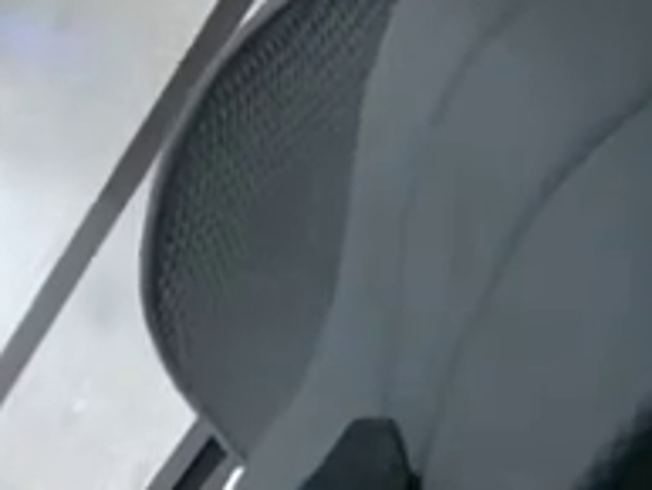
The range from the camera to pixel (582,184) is 0.088 m.
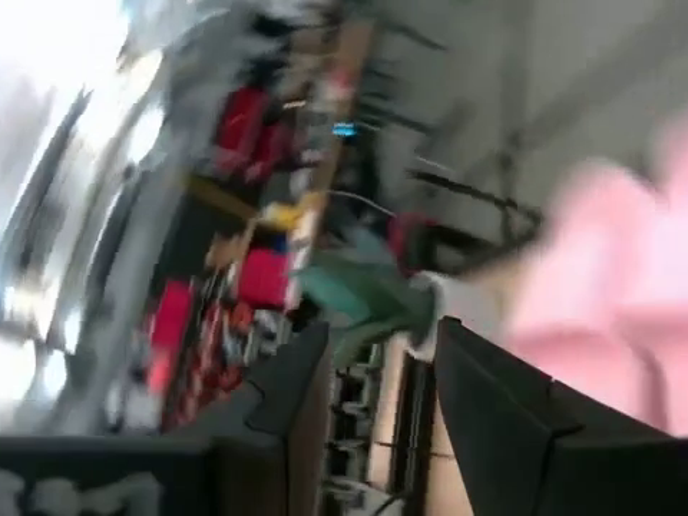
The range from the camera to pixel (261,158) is 3.402 m.
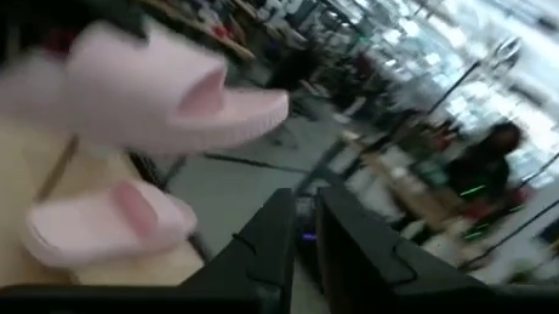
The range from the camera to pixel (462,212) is 2.842 m.
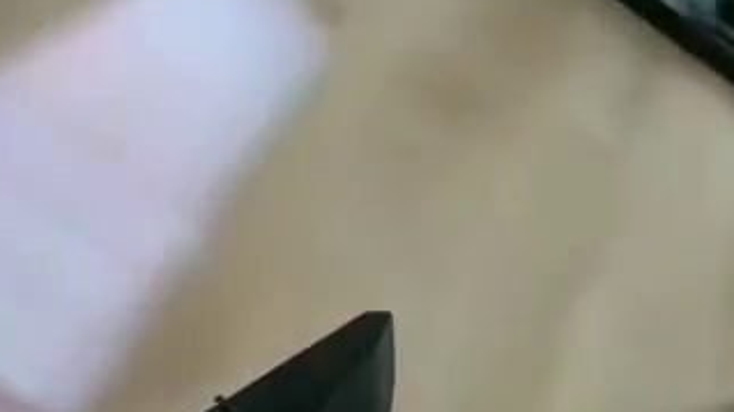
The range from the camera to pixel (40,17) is 0.333 m.
